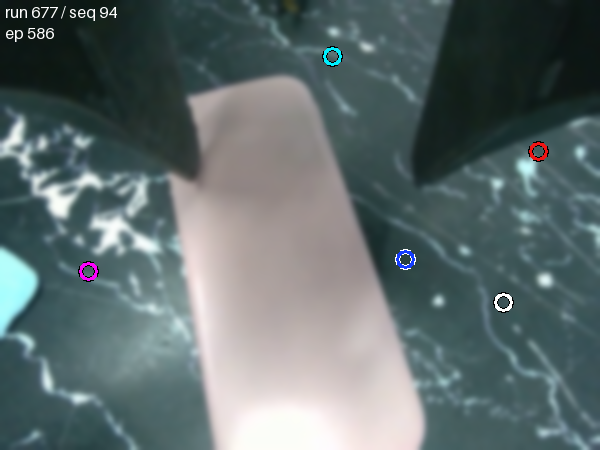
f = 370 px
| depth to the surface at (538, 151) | 184 millimeters |
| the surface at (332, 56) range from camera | 210 millimeters |
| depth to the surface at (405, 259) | 166 millimeters |
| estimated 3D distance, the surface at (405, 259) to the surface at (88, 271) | 145 millimeters |
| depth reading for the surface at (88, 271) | 168 millimeters |
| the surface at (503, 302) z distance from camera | 157 millimeters |
